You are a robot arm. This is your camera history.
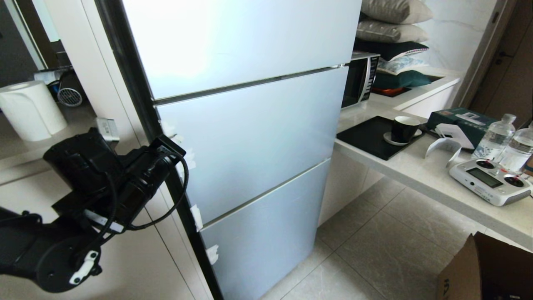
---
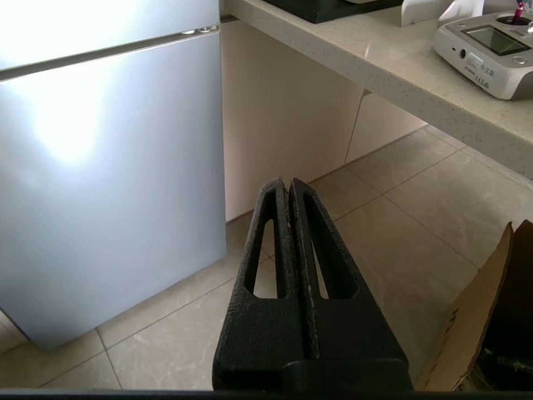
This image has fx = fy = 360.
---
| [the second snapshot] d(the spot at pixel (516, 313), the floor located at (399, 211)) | 51.1 cm |
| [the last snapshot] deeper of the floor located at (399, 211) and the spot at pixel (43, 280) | the floor located at (399, 211) |
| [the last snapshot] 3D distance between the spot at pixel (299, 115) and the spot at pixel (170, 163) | 49.0 cm |
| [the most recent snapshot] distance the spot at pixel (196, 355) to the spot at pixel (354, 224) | 73.7 cm |
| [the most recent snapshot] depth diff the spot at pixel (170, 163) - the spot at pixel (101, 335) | -20.3 cm |
